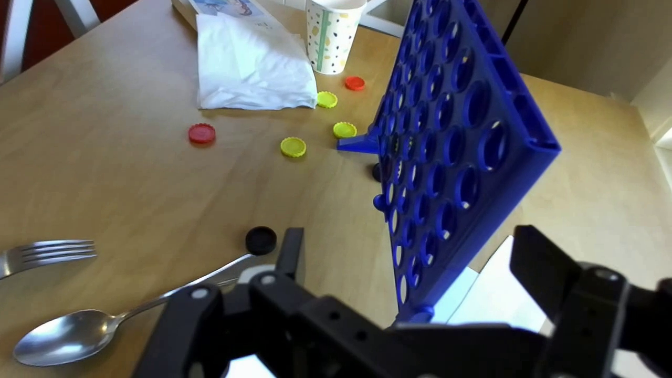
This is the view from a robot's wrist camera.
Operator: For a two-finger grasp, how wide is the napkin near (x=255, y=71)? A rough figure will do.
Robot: 16 cm
